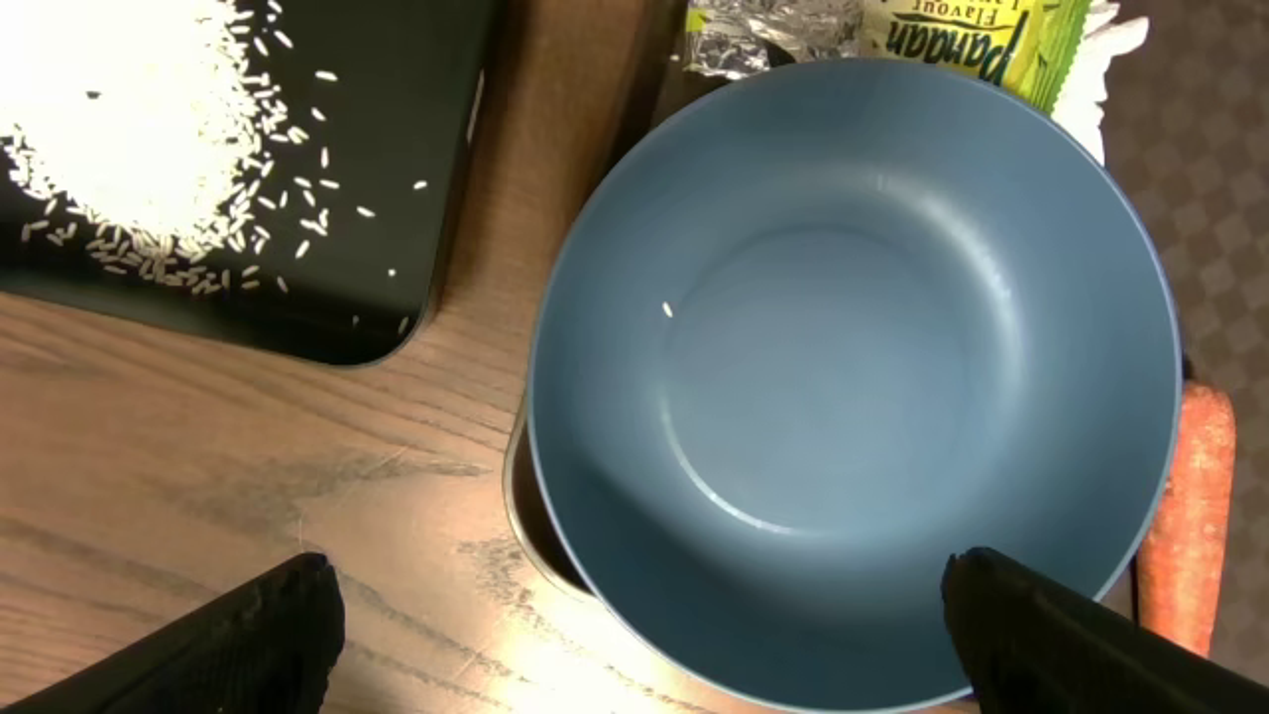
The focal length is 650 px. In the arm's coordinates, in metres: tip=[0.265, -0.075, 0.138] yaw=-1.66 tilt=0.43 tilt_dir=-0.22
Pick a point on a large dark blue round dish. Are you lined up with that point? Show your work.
Large dark blue round dish: pixel (857, 369)
Spot straight below the gripper: (614, 441)
Offset right in the picture ≈ 0.092 m
Offset up in the picture ≈ 0.025 m
Picture right, in the arm's axes = (cos(yaw), sin(yaw)) = (cos(-1.66), sin(-1.66)) = (-0.089, -0.996)
Picture up, in the arm's axes = (-sin(yaw), cos(yaw)) = (0.996, -0.089)
Move = offset right × picture right + offset up × picture up = 0.092 × (-0.089, -0.996) + 0.025 × (0.996, -0.089) = (0.017, -0.094) m
Goal = tip + move = (0.265, -0.075) + (0.017, -0.094) = (0.282, -0.169) m
Length of the move = √(0.017² + (-0.094)²) = 0.096 m
Lined up (within 0.02 m)? 0.096 ≥ 0.02, so no
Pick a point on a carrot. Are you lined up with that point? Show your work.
Carrot: pixel (1182, 548)
Spot straight below the gripper: (614, 441)
Offset right in the picture ≈ 0.206 m
Offset up in the picture ≈ -0.038 m
Picture right, in the arm's axes = (cos(yaw), sin(yaw)) = (cos(-1.66), sin(-1.66)) = (-0.089, -0.996)
Picture up, in the arm's axes = (-sin(yaw), cos(yaw)) = (0.996, -0.089)
Move = offset right × picture right + offset up × picture up = 0.206 × (-0.089, -0.996) + (-0.038) × (0.996, -0.089) = (-0.056, -0.202) m
Goal = tip + move = (0.265, -0.075) + (-0.056, -0.202) = (0.209, -0.277) m
Length of the move = √((-0.056)² + (-0.202)²) = 0.210 m
Lined up (within 0.02 m)? 0.210 ≥ 0.02, so no
